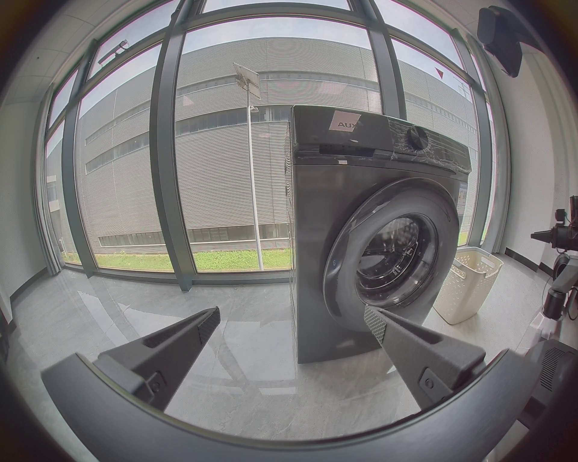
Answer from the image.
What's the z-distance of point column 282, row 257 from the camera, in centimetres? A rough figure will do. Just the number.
110

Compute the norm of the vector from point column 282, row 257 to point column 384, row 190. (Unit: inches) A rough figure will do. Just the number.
35

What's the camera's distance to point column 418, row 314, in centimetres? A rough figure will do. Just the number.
49

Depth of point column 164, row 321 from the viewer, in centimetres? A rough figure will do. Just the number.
69

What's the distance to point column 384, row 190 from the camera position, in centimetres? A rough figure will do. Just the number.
31

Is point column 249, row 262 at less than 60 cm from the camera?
no

